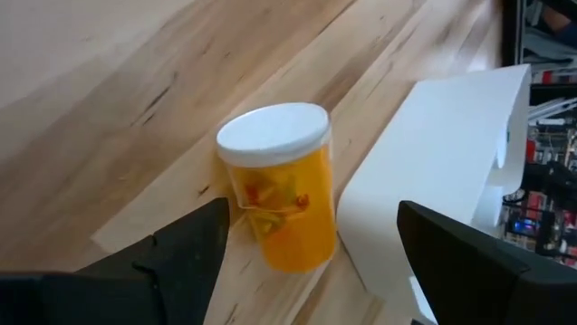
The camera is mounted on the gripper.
The spot at 336,209 appears at a camera distance of 0.201m.
The 3D distance between the spot at 44,37 and the spot at 336,209 comes to 0.170m.
The spot at 100,79 lies at roughly 0.095m from the camera.
